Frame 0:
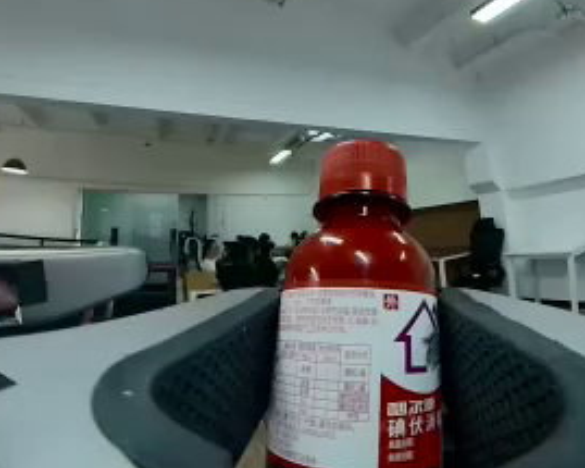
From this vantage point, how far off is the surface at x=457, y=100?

3.59 meters

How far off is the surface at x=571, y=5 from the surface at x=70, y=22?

4.72 meters

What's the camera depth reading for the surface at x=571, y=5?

1.95 meters

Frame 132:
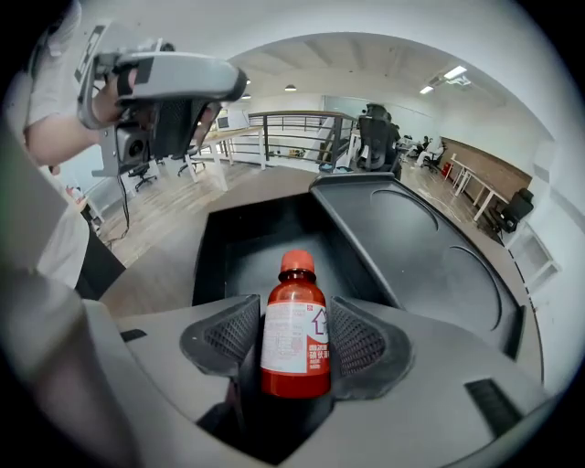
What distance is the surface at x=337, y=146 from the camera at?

2.02 meters

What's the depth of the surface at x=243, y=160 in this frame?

3.32 meters

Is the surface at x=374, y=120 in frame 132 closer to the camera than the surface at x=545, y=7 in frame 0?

Yep

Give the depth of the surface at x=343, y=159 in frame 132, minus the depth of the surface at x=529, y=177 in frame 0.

-0.59 meters

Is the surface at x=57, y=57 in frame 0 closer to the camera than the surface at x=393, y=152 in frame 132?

Nope

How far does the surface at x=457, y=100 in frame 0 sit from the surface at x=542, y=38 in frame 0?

1.34 meters

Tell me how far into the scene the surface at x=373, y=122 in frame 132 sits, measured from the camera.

1.37 meters

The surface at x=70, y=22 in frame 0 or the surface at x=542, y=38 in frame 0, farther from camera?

The surface at x=542, y=38 in frame 0

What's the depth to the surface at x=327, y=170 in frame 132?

2.00 meters

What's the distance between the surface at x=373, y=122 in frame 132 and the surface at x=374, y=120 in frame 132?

0.04 meters

